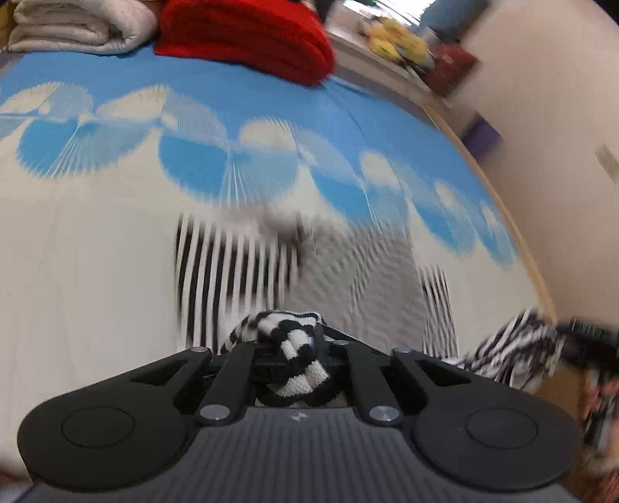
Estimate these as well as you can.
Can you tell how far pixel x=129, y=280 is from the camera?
Approx. 30.5 cm.
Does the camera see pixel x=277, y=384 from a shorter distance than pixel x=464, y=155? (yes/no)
Yes.
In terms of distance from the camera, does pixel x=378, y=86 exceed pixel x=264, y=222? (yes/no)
Yes.
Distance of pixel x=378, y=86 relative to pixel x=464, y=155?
Approx. 56.6 cm.
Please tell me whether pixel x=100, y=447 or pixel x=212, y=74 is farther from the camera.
Pixel x=212, y=74.
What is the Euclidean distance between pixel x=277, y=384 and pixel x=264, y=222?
Approx. 35.9 cm.
